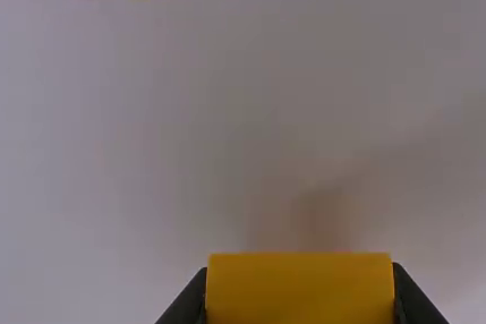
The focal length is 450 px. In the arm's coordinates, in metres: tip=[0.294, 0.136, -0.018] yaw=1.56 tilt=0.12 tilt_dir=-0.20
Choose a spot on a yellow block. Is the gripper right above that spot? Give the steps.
Yellow block: at (300, 315)
Going straight down, the gripper lands at: (304, 222)
Offset right in the image ≈ 0.000 m
Offset up in the image ≈ 0.016 m (measured in the arm's xy plane; from this camera angle, the point appears below the landing spot)
Image right, in the arm's axes = (cos(yaw), sin(yaw)) = (cos(1.56), sin(1.56)) = (0.011, 1.000)
Image up, in the arm's axes = (-sin(yaw), cos(yaw)) = (-1.000, 0.011)
Move = offset right × image right + offset up × image up = 0.000 × (0.011, 1.000) + 0.016 × (-1.000, 0.011) = (-0.016, 0.000) m
New position = tip + move = (0.294, 0.136) + (-0.016, 0.000) = (0.278, 0.136) m
Length of the move = √((-0.016)² + 0.000²) = 0.016 m
Lined up (within 0.02 m)? 0.016 < 0.02, so yes
